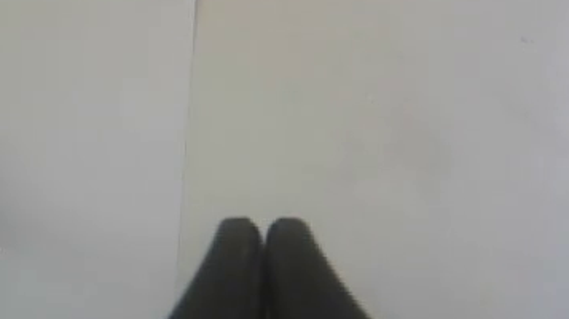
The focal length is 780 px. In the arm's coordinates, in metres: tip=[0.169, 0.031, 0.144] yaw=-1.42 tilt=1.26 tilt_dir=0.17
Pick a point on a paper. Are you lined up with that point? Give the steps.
Paper: pixel (18, 118)
Where the gripper would land if lowered vertically: below the image
Offset right in the image ≈ -0.122 m
Offset up in the image ≈ 0.222 m
Image right, in the arm's axes = (cos(yaw), sin(yaw)) = (cos(-1.42), sin(-1.42)) = (0.150, -0.989)
Image up, in the arm's axes = (-sin(yaw), cos(yaw)) = (0.989, 0.150)
Move = offset right × image right + offset up × image up = -0.122 × (0.150, -0.989) + 0.222 × (0.989, 0.150) = (0.201, 0.154) m
New position = tip + move = (0.169, 0.031) + (0.201, 0.154) = (0.370, 0.185) m
Distance to move = √(0.201² + 0.154²) = 0.253 m
Lined up (within 0.02 m)? 0.253 ≥ 0.02, so no
